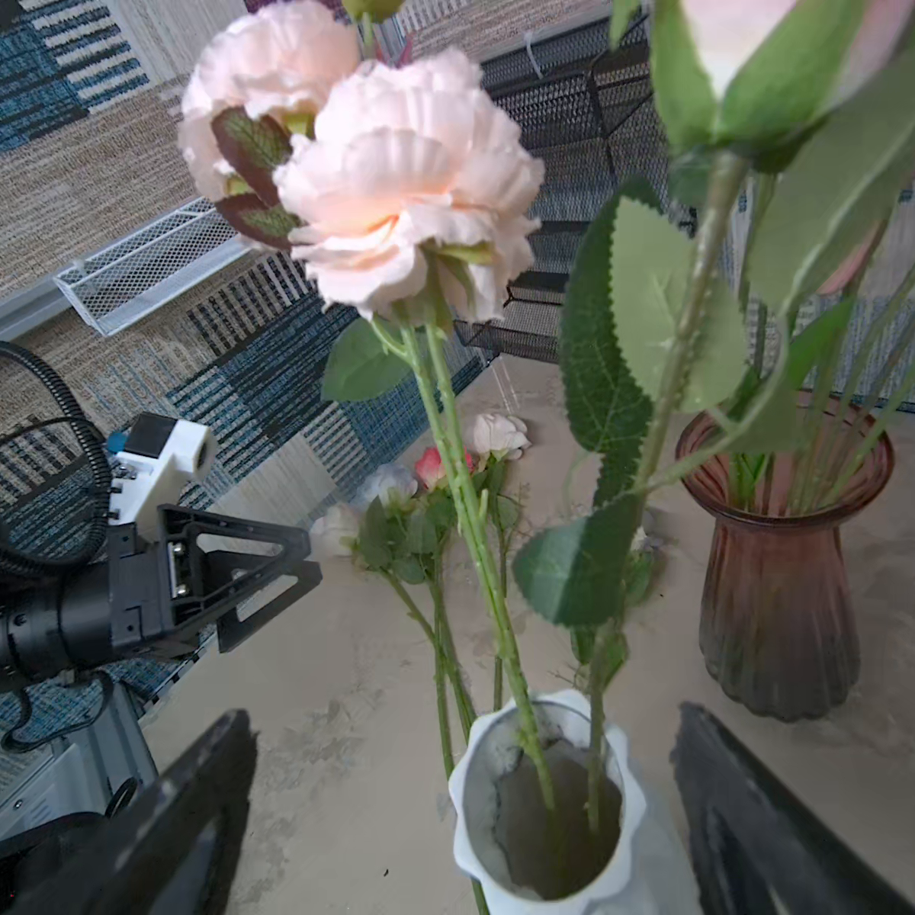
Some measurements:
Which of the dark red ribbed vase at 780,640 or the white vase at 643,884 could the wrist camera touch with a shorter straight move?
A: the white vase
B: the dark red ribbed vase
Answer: A
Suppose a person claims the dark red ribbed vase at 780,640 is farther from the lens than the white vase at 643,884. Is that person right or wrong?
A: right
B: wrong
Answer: A
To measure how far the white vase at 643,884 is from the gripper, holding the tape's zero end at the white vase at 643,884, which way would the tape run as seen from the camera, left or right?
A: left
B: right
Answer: A
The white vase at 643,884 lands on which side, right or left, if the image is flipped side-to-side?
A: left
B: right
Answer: A
